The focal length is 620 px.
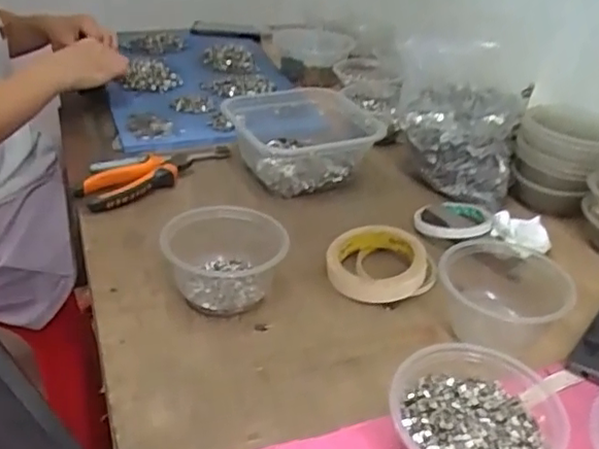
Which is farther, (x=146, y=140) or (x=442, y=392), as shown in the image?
(x=146, y=140)

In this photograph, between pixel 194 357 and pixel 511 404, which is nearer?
pixel 511 404

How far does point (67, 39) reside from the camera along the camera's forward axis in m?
0.955

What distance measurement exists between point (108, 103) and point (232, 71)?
0.804ft

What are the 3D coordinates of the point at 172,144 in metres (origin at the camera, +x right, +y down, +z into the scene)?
(-0.170, -0.107, 0.824)

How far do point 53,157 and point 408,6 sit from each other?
631mm

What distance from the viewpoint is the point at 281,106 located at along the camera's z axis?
33.46 inches

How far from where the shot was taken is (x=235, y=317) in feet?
1.840

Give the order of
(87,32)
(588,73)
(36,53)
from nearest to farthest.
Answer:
(588,73), (87,32), (36,53)

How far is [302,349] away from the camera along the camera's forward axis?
53.6 cm

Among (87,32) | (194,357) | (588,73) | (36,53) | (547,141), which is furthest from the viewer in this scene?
(36,53)

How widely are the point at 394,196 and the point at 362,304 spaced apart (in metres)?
0.243

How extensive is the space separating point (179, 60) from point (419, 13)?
1.635ft

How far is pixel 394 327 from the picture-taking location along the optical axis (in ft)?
1.868

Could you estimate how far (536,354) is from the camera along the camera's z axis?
54.8cm

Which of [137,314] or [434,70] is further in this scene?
[434,70]

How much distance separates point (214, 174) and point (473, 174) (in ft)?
1.082

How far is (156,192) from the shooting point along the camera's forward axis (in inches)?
28.59

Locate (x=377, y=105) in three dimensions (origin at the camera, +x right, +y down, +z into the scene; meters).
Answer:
(0.117, -0.178, 0.918)

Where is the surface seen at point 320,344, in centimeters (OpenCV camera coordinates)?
(1.8, 10.6, 54.1)

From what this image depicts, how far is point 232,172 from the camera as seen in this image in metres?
0.815

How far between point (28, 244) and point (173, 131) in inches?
10.76

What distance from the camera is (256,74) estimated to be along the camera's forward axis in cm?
102.2
